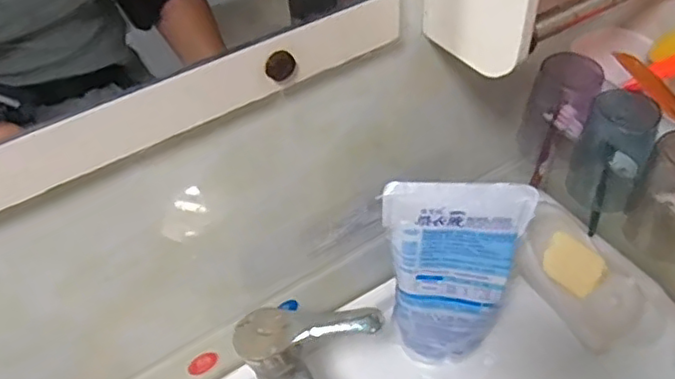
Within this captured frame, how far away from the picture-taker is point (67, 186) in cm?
38.3

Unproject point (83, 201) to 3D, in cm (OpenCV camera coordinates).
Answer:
(-16.3, 0.8, 40.2)

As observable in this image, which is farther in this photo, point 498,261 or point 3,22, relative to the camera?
point 3,22

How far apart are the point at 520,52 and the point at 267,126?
0.601ft

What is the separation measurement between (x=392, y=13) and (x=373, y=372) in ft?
1.182

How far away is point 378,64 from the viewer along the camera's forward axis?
0.487m

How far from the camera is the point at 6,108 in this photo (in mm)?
718

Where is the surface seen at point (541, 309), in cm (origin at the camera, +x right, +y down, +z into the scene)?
(22.2, 13.0, 66.8)

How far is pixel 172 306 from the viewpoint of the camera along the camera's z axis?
52.5 cm

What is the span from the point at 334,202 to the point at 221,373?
0.206 m

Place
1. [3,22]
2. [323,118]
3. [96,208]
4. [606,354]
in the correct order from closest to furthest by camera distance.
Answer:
[96,208] < [323,118] < [606,354] < [3,22]

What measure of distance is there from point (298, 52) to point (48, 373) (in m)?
0.325

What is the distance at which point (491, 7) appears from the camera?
41.3cm

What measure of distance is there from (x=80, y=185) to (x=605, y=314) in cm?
50.7

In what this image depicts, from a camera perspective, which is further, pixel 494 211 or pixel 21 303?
pixel 494 211

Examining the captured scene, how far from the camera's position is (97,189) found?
402 mm

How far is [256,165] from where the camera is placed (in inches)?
18.58

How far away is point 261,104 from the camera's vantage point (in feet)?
1.395

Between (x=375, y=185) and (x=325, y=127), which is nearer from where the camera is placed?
(x=325, y=127)

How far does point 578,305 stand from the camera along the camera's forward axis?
2.104ft

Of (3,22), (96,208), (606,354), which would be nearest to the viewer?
(96,208)

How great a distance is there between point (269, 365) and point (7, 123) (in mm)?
449

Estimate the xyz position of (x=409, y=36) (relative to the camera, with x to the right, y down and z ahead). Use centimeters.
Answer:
(5.6, -11.9, 48.5)
